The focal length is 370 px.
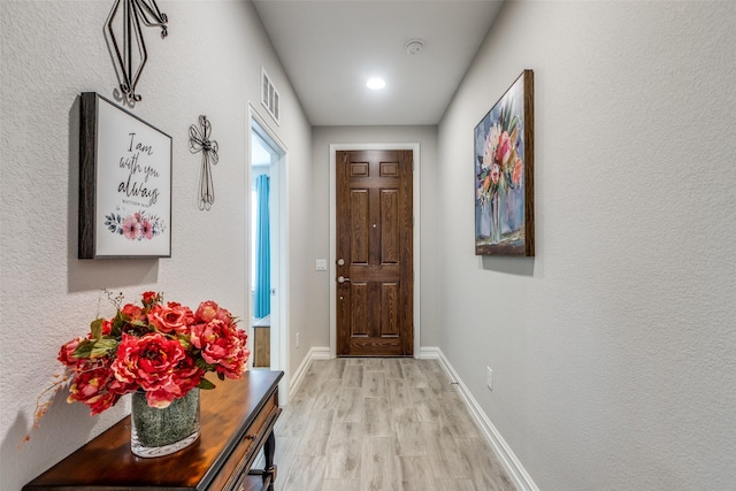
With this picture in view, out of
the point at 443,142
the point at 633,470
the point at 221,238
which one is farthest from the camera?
the point at 443,142

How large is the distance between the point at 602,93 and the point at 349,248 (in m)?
3.11

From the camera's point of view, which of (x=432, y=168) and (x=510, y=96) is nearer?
(x=510, y=96)

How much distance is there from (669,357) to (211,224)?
162 centimetres

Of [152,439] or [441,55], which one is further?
[441,55]

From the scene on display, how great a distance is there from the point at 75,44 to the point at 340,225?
326 centimetres

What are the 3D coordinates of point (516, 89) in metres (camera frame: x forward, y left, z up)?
(1.80, -0.73, 0.77)

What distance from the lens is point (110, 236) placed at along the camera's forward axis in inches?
37.2

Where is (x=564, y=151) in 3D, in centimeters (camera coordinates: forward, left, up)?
(144, -77, 37)

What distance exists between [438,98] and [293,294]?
2217 millimetres

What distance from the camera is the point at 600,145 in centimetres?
120

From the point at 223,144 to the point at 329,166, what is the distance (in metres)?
2.43

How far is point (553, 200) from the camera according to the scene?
1525 millimetres

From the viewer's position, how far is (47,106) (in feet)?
2.58

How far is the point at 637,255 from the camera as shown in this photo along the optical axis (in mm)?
1026

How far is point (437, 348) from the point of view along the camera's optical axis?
161 inches

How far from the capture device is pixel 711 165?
0.81m

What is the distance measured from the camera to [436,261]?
4098 mm

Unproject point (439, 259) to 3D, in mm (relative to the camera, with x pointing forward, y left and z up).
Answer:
(3990, -782, -150)

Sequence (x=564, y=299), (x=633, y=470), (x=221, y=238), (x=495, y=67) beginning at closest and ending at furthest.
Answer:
(x=633, y=470), (x=564, y=299), (x=221, y=238), (x=495, y=67)

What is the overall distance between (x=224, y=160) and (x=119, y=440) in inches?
48.3

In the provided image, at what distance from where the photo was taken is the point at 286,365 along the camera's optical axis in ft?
9.57

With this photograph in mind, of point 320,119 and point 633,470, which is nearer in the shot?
point 633,470
